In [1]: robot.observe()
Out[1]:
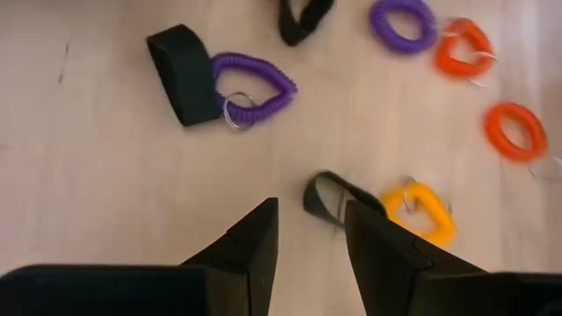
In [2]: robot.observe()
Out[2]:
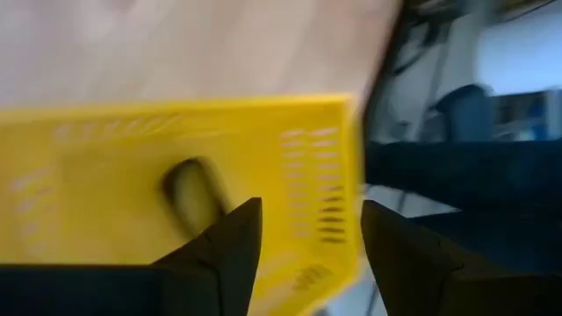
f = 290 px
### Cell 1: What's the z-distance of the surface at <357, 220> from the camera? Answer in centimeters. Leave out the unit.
9.1

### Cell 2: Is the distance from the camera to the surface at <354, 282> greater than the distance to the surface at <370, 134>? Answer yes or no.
No

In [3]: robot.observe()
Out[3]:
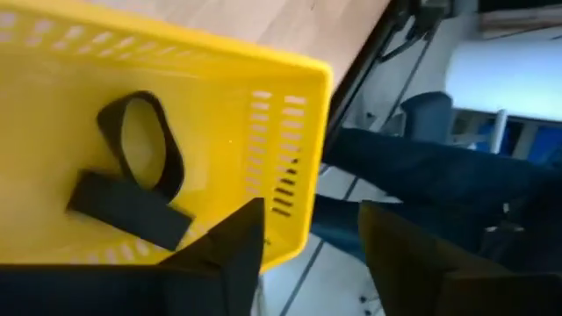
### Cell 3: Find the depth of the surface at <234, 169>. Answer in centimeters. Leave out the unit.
19.7

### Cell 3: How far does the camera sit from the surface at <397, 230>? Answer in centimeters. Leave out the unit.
7.9

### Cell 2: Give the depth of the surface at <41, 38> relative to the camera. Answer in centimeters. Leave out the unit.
11.4

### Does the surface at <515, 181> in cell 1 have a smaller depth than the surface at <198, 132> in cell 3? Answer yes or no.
No

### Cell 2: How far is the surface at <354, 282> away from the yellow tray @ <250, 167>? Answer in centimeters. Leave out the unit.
9.6

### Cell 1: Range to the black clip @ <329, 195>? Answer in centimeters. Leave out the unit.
17.3

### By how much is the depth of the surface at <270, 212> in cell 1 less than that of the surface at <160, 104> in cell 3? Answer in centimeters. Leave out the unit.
5.2

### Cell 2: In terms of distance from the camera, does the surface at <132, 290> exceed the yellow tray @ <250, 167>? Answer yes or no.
No

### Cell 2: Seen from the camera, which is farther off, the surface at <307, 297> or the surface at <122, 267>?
surface at <307, 297>

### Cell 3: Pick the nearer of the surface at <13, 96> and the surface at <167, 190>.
surface at <13, 96>

